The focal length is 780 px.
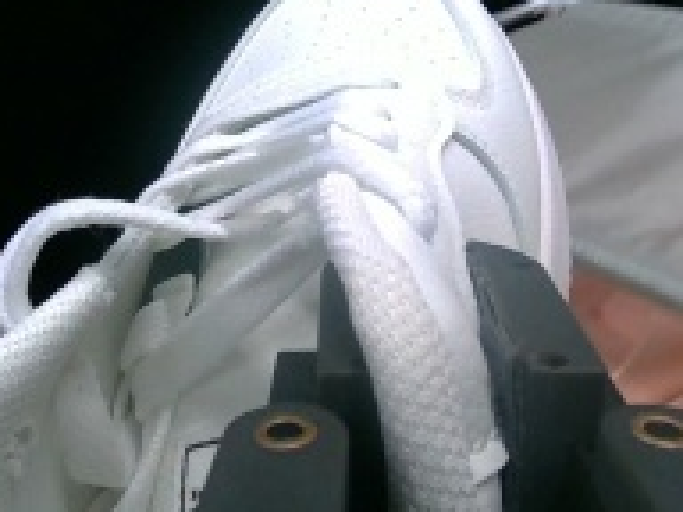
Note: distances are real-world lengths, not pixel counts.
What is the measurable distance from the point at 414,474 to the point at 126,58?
1.16 meters

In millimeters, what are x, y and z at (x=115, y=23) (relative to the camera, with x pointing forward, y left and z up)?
(1123, 325, 336)

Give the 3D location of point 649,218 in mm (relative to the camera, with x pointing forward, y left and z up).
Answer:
(300, -121, 15)

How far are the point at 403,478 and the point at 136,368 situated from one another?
0.07 m

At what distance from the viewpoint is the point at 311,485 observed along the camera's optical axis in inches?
2.58

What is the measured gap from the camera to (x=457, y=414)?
0.259 ft

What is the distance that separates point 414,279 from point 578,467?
2.7 centimetres

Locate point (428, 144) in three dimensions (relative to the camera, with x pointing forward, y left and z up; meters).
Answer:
(0.133, -0.015, 0.019)

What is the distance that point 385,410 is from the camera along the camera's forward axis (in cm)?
8.0

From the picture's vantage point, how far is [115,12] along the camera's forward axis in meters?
1.12

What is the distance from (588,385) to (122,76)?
1166 millimetres

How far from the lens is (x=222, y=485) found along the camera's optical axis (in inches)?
2.58

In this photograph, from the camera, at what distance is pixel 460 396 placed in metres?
0.08

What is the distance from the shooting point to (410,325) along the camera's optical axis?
83 mm

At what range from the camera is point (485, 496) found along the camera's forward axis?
0.252 feet

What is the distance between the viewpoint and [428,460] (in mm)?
77
